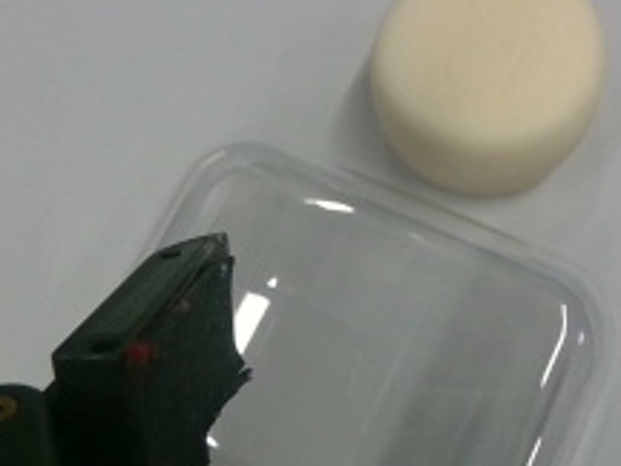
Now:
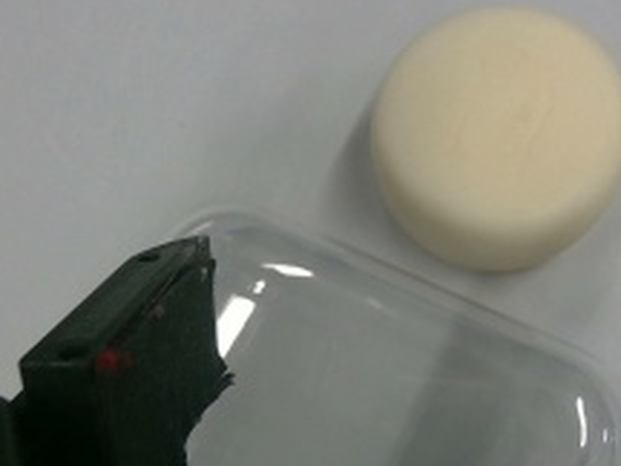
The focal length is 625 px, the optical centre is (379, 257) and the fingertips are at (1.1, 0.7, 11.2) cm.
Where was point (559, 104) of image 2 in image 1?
[539, 35]
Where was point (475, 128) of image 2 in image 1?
[464, 55]
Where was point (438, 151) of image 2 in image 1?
[430, 74]
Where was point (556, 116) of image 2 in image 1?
[536, 45]
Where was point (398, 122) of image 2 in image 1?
[395, 56]
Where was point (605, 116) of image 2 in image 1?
[580, 45]
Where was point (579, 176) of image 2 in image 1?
[556, 95]
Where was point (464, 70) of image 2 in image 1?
[454, 6]
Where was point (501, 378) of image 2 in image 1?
[489, 288]
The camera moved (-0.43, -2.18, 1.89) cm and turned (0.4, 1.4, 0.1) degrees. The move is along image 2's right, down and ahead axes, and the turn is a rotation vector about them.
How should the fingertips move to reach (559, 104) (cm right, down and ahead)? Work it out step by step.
Same point in image 1: (539, 35)
Lens distortion: small
Corrected for the turn = (539, 35) rotated by (-0.4, -1.4, -0.1) degrees = (522, 41)
Disparity in y = 41 - 104 = -63 px
Pixels from centre = 41 - 257 = -216 px
Depth = (focal length * move down - pixels from centre * move ahead) / disparity = (625 * (-2.18) - (-216) * 1.89) / (-63) = (-1362.5 - (-408.24)) / (-63) = -954.26 / (-63) = 15.1 cm
Right of the camera = (x - centre x) * depth / focal length = (559 - 379) * 15.1 / 625 = 4.3 cm
Down from the camera = (y - centre y) * depth / focal length = (104 - 257) * 15.1 / 625 = -3.7 cm
From the fingertips = (right, down, depth) - fingertips = (4.3, -3.7, 15.1) - (1.1, 0.7, 11.2) = (3.2, -4.4, 3.9) cm
Between the fingers? no
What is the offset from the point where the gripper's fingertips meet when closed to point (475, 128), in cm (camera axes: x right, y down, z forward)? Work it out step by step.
Same point in image 1: (464, 55)
Lens distortion: small
Corrected for the turn = (464, 55) rotated by (-0.4, -1.4, -0.1) degrees = (448, 60)
Disparity in y = 60 - 128 = -68 px
Pixels from centre = 60 - 257 = -197 px
Depth = (focal length * move down - pixels from centre * move ahead) / disparity = (625 * (-2.18) - (-197) * 1.89) / (-68) = (-1362.5 - (-372.33)) / (-68) = -990.17 / (-68) = 14.6 cm
Right of the camera = (x - centre x) * depth / focal length = (475 - 379) * 14.6 / 625 = 2.2 cm
Down from the camera = (y - centre y) * depth / focal length = (128 - 257) * 14.6 / 625 = -3.0 cm
From the fingertips = (right, down, depth) - fingertips = (2.2, -3.0, 14.6) - (1.1, 0.7, 11.2) = (1.1, -3.7, 3.4) cm
Between the fingers? no
